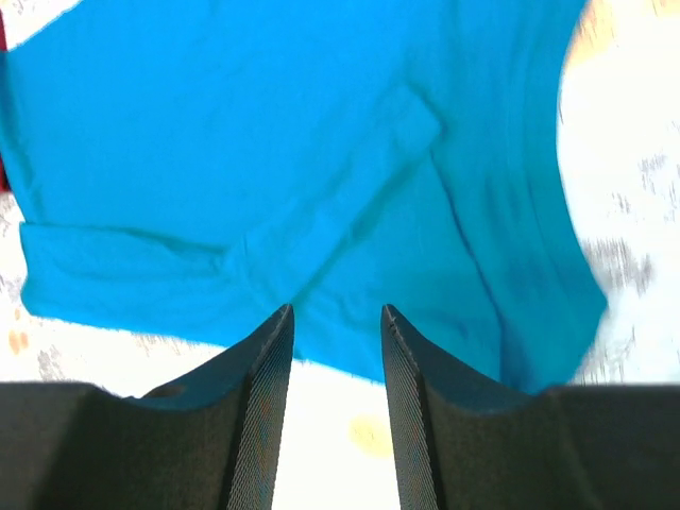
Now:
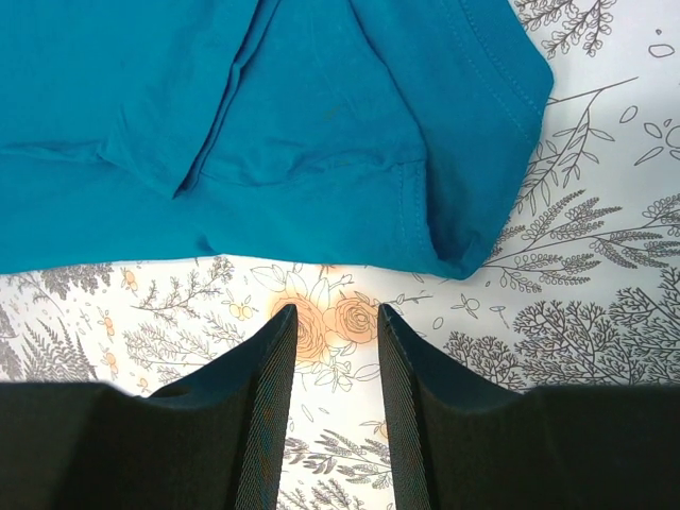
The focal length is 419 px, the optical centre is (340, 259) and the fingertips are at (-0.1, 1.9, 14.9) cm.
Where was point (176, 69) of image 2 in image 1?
[298, 220]
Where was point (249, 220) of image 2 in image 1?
[341, 347]
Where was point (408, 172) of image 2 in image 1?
[486, 347]
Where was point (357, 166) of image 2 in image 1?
[444, 331]
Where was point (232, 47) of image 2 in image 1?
[350, 219]
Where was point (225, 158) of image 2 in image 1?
[327, 294]
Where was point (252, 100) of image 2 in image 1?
[359, 257]
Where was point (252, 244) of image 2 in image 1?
[339, 365]
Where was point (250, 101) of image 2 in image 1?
[357, 258]
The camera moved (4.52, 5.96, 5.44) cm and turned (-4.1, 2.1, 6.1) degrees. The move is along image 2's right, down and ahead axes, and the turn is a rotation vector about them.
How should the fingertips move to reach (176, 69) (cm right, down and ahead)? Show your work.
Same point in image 1: (298, 220)
Lens distortion: small
With the camera's turn undone = (298, 220) rotated by (4.1, -2.1, -6.1) degrees = (276, 195)
Parallax in y = 195 - 69 = 126 px
Pixels from centre = 195 - 259 = -64 px
Depth = (focal length * move down - pixels from centre * move ahead) / parallax = (419 * 5.96 - (-64) * 5.44) / 126 = (2497.24 - (-348.16)) / 126 = 2845.4 / 126 = 22.6 cm
Right of the camera: about -8.9 cm
Down from the camera: about -10.4 cm
From the fingertips = (right, down, depth) - fingertips = (-8.9, -10.4, 22.6) - (-0.1, 1.9, 14.9) = (-8.8, -12.3, 7.7) cm
If I closed now, would that point be between the fingertips? no
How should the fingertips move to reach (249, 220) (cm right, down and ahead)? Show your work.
Same point in image 1: (341, 347)
Lens distortion: small
With the camera's turn undone = (341, 347) rotated by (4.1, -2.1, -6.1) degrees = (333, 316)
Parallax in y = 316 - 220 = 96 px
Pixels from centre = 316 - 259 = 57 px
Depth = (focal length * move down - pixels from centre * move ahead) / parallax = (419 * 5.96 - 57 * 5.44) / 96 = (2497.24 - 310.08) / 96 = 2187.16 / 96 = 22.8 cm
Right of the camera = (x - centre x) * depth / focal length = (249 - 340) * 22.8 / 419 = -5.0 cm
Down from the camera = (y - centre y) * depth / focal length = (220 - 259) * 22.8 / 419 = -2.1 cm
From the fingertips = (right, down, depth) - fingertips = (-5.0, -2.1, 22.8) - (-0.1, 1.9, 14.9) = (-4.9, -4.0, 7.9) cm
If I closed now, would that point be between the fingertips? no
